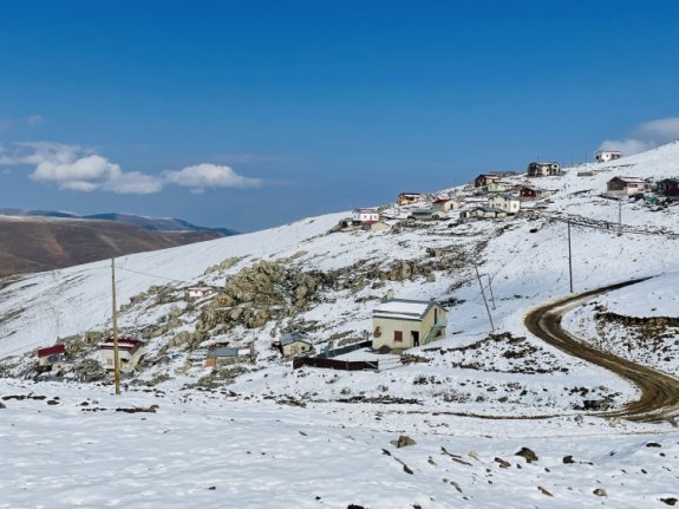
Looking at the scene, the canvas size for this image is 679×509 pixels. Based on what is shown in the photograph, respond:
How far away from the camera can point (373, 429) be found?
24566 mm

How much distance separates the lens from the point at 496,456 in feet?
63.3

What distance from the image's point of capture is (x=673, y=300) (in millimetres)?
49528

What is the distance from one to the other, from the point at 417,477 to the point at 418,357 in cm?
3519

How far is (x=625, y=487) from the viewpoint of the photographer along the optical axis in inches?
685

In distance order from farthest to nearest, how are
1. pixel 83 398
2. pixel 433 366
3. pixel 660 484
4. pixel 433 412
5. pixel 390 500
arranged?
pixel 433 366, pixel 433 412, pixel 83 398, pixel 660 484, pixel 390 500

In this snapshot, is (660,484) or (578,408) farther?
(578,408)

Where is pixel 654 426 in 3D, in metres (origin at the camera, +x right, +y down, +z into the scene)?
(16.31, 8.93, 27.82)

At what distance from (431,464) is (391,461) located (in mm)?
1475

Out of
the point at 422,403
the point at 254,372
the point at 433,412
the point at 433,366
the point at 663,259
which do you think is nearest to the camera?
the point at 433,412

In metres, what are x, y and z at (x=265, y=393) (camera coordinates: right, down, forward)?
(-6.45, 12.11, 47.31)

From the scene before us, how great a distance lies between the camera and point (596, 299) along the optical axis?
57.9 m

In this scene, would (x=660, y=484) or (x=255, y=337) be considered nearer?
(x=660, y=484)

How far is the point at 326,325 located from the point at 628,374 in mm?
45362

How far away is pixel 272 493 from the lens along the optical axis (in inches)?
531

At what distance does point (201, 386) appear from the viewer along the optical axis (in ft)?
184

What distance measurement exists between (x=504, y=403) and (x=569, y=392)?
4567mm

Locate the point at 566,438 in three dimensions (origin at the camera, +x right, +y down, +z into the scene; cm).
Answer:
(1035, 842, 2462)

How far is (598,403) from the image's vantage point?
111ft

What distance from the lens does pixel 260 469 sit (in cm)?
1535

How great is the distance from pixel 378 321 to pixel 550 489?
147 ft

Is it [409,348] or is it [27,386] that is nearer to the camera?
[27,386]

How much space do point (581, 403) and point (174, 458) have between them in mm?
28070
